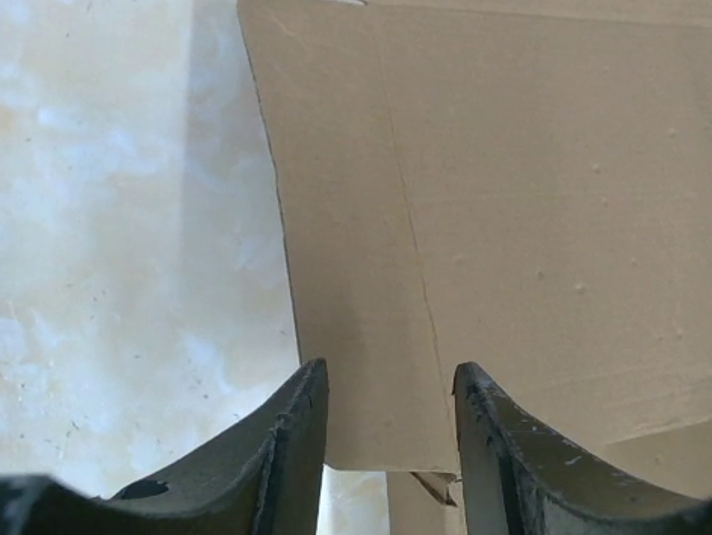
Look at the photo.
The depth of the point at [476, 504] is 0.112 m.
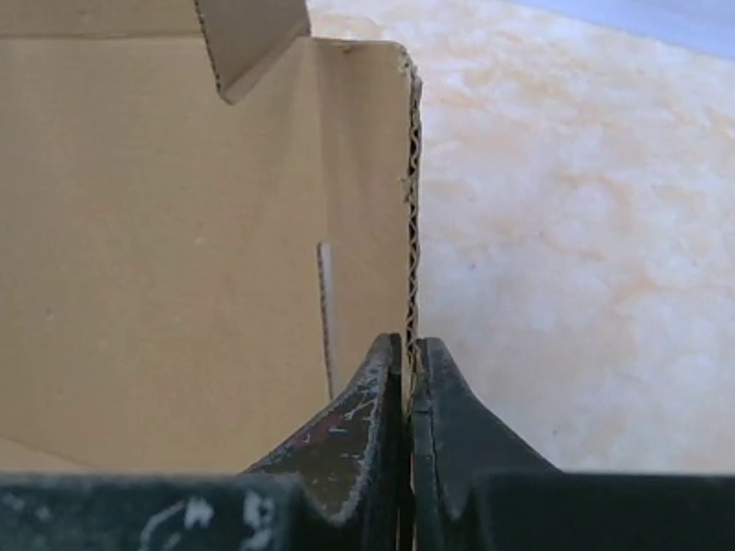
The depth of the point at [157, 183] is 0.251 m.
